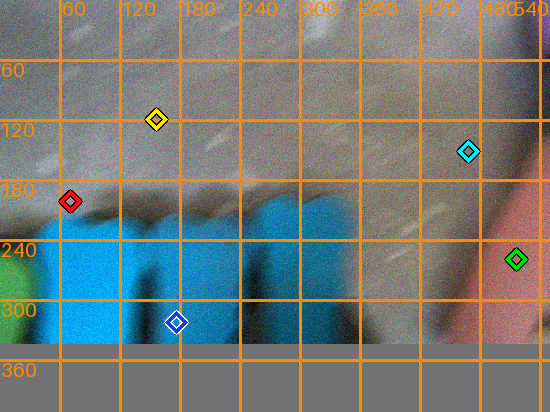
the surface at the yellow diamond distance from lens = 11.1 centimeters
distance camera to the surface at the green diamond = 8.4 centimeters
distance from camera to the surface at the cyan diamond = 10.1 centimeters
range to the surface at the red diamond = 11.4 centimeters
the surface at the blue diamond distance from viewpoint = 8.7 centimeters
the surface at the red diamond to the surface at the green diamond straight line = 19.6 centimeters
